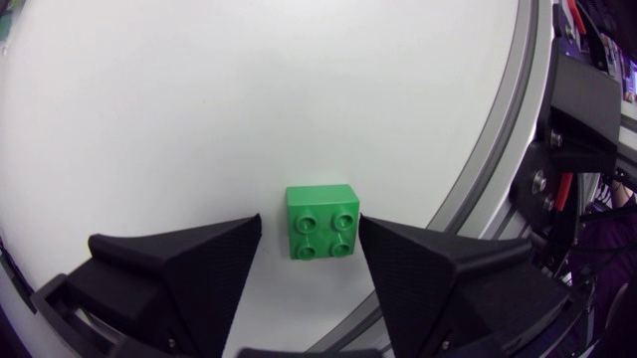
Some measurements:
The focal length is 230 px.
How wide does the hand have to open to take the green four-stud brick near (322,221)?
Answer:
The real-world width of the green four-stud brick near (322,221) is close to 3.0 cm.
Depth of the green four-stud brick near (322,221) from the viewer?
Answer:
The depth of the green four-stud brick near (322,221) is 9.7 cm.
